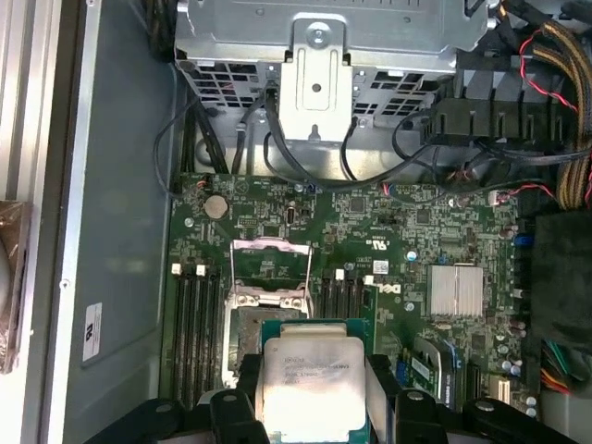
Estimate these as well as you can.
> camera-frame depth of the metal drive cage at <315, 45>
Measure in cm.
Close to 24.6 cm.
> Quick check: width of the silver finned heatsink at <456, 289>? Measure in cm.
I'd estimate 4.6 cm.
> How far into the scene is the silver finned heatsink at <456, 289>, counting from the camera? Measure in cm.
Close to 30.7 cm.
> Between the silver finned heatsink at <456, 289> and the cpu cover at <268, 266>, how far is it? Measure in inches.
Around 6.3 in, point to point.
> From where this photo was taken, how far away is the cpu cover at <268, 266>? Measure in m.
That's 0.318 m.
